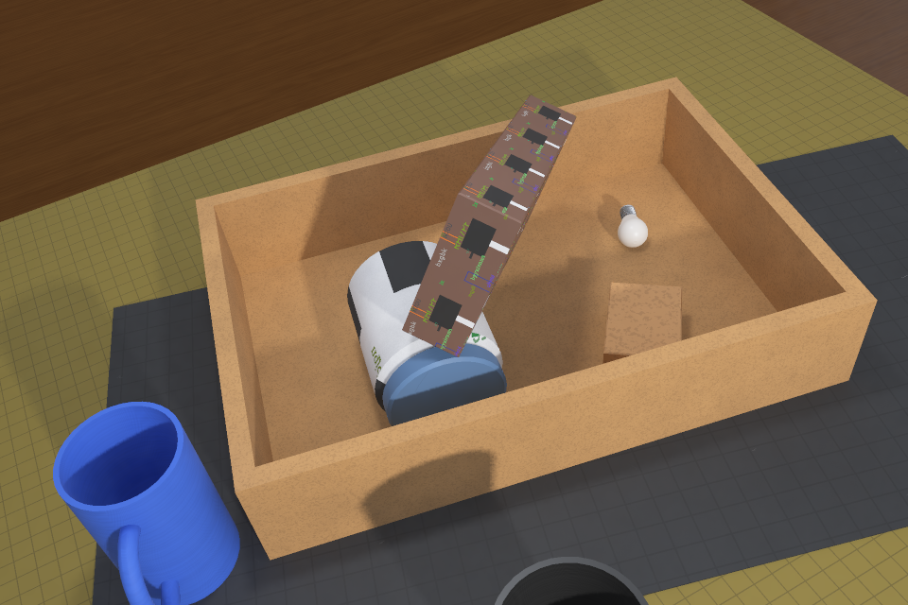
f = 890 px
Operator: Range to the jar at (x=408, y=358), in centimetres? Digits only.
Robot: 52.0
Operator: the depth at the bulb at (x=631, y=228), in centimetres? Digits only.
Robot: 65.6
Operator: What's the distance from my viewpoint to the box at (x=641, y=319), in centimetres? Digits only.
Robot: 58.0
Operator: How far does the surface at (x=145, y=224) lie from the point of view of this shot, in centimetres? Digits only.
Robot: 75.5
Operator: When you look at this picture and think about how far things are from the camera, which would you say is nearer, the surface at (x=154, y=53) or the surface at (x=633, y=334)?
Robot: surface at (x=633, y=334)
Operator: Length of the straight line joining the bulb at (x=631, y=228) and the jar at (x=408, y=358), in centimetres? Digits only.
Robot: 22.6
